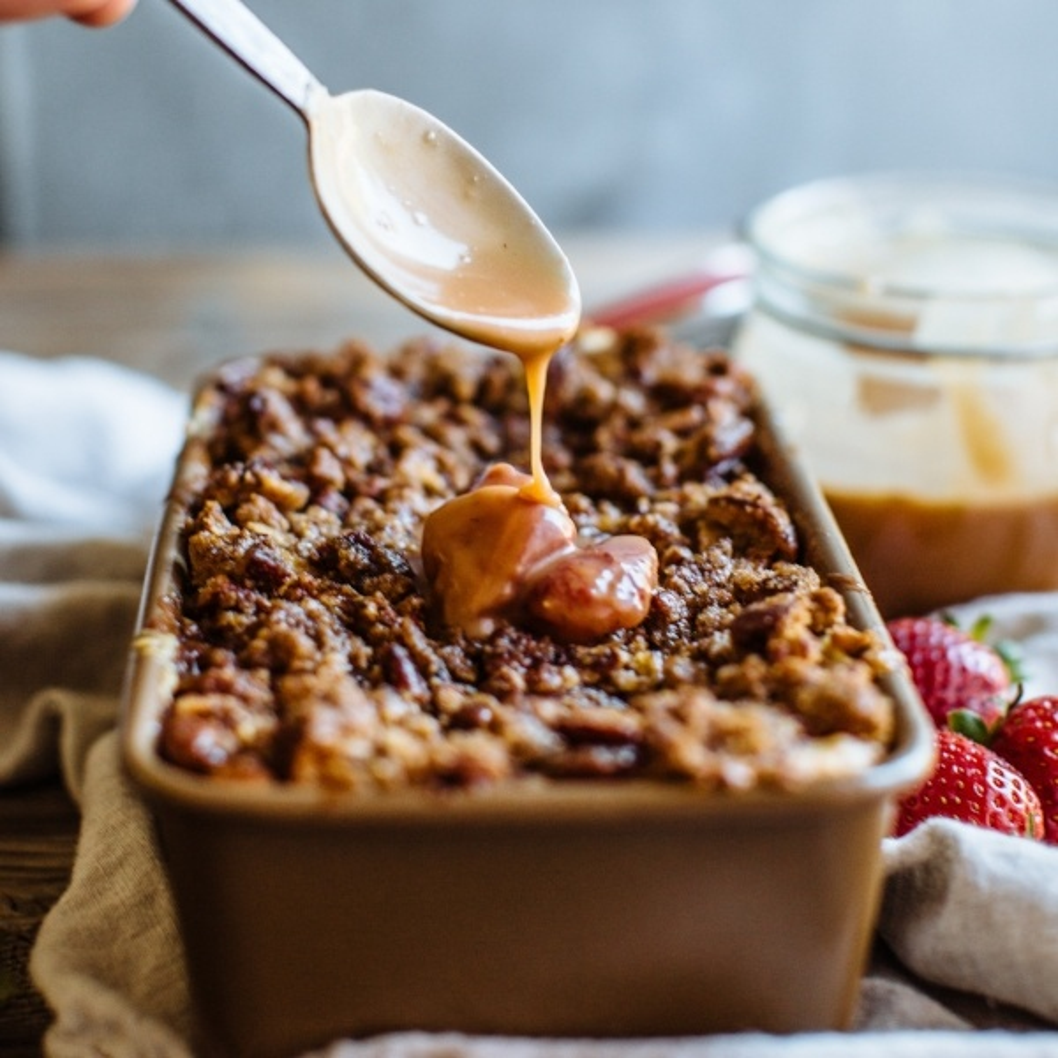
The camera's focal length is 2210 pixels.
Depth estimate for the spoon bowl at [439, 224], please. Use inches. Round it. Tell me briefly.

Maybe 15 in.

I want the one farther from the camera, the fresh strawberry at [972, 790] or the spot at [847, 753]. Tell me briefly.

The fresh strawberry at [972, 790], I'd say.

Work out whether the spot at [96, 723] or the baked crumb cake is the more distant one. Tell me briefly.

The spot at [96, 723], by depth.

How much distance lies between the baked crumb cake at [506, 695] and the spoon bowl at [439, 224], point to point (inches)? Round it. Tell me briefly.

~4 in

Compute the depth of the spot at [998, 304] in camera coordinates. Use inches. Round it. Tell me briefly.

Roughly 18 in from the viewpoint.

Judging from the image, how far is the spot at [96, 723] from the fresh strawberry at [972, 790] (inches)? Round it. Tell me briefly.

I get 6 in.

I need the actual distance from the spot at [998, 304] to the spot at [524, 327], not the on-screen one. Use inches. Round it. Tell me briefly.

approx 5 in

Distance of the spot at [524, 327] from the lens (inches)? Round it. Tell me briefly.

Roughly 15 in.

